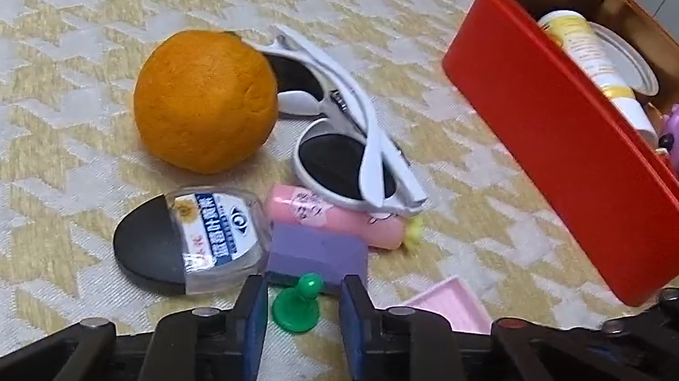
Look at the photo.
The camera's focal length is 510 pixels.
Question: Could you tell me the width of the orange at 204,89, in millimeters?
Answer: 50

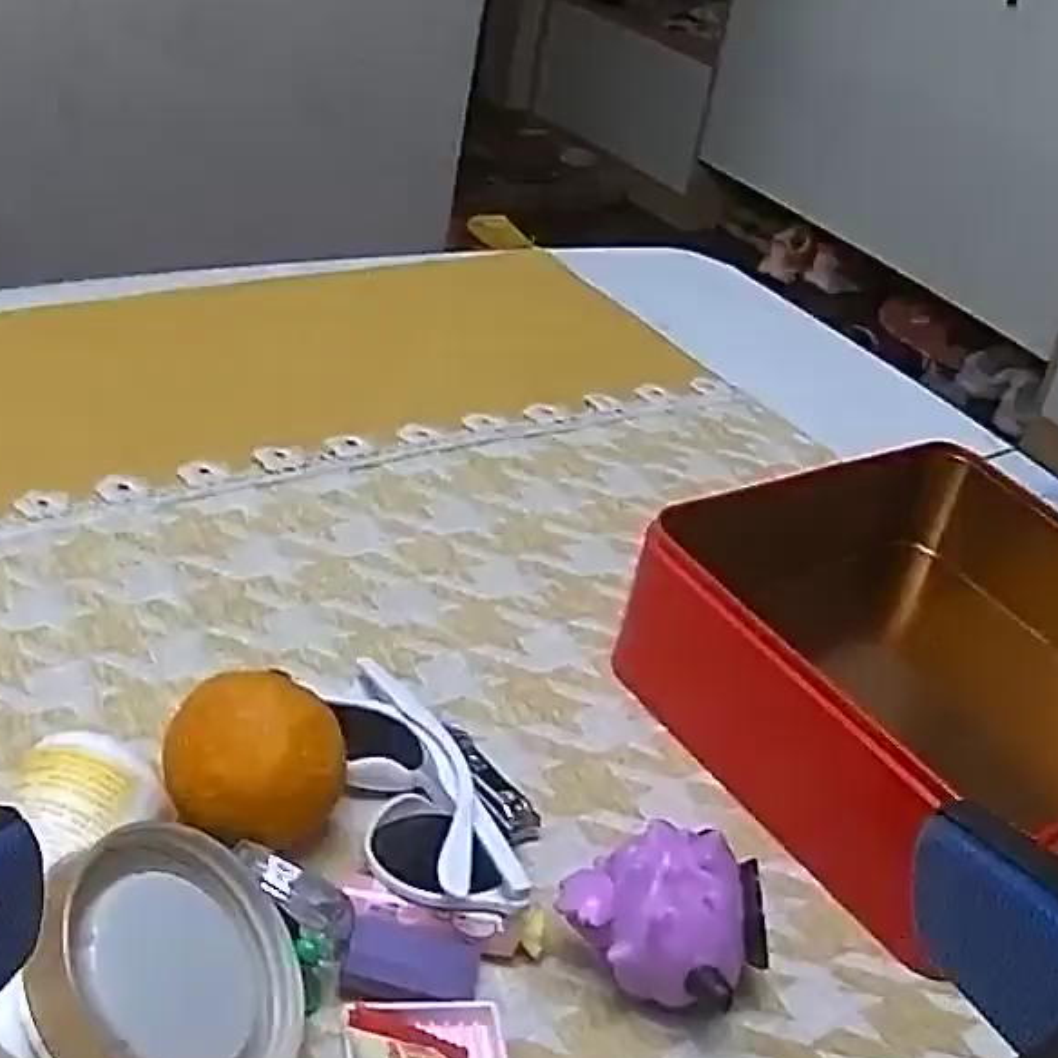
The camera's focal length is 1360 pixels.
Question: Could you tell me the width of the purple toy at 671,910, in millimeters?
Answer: 48

